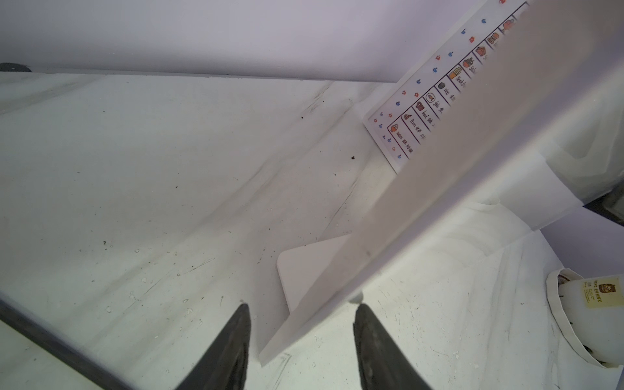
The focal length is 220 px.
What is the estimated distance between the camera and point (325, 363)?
25.4cm

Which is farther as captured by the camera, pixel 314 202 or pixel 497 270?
pixel 497 270

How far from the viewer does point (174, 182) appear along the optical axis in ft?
0.891

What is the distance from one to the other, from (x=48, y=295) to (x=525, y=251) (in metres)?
0.764

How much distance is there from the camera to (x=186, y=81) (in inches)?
13.27

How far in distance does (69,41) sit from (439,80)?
51.9 cm

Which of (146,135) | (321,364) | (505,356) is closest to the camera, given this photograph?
(321,364)

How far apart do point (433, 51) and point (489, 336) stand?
1.433ft

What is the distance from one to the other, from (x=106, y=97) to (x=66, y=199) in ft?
0.445

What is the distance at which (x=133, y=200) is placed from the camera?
248 mm

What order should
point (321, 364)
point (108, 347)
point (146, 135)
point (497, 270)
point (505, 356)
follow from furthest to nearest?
point (497, 270), point (505, 356), point (146, 135), point (321, 364), point (108, 347)

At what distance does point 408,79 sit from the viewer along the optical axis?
377mm

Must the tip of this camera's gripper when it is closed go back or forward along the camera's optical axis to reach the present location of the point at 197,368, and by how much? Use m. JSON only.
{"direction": "back", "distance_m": 0.033}

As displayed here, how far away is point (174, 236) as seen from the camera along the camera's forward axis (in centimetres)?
24.9

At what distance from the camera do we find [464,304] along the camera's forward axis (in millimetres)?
359

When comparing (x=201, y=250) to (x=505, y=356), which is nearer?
(x=201, y=250)

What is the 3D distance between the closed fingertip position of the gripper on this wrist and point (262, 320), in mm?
183

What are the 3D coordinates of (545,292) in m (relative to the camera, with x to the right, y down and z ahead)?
(0.487, 0.191, 0.445)

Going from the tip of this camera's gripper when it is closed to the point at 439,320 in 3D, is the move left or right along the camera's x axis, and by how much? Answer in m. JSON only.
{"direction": "right", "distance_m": 0.200}

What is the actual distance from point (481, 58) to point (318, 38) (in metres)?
0.258

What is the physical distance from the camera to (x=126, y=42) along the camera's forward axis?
11.76 inches

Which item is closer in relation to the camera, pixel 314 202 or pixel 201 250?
pixel 201 250

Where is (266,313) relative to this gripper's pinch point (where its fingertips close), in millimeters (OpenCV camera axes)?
(-47, 81, 157)

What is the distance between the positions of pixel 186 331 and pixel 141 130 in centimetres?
23.5

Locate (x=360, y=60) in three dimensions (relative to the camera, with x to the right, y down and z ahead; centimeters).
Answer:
(11.7, -27.1, 48.2)

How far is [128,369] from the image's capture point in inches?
7.67

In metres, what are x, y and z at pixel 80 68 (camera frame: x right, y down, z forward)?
(-0.316, -0.161, 0.304)
